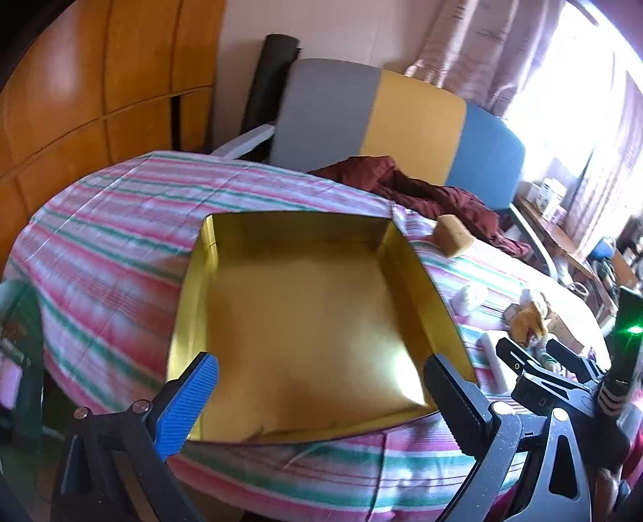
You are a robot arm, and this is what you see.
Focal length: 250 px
> depth of the spot at pixel (529, 338)
Answer in cm.
27.6 centimeters.
> Which lies at the greater depth: the spot at pixel (230, 243) or the spot at pixel (280, 456)?
It would be the spot at pixel (230, 243).
> Is the spot at pixel (113, 214) in excess of 75 centimeters from the lens? Return a boolean.
False
